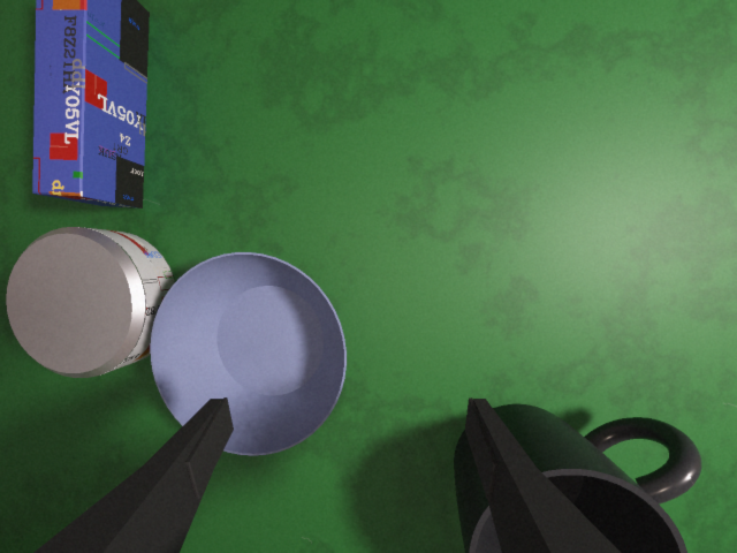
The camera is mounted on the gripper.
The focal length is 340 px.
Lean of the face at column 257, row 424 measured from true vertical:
32°
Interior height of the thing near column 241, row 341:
3 cm
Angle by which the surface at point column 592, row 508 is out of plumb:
5°
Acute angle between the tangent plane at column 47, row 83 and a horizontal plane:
0°
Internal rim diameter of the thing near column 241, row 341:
10 cm
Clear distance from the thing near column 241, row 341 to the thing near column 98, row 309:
1 cm
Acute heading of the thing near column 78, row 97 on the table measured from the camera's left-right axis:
86°
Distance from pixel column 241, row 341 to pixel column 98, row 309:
8 cm
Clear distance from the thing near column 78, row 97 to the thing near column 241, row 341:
6 cm
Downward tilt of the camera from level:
83°
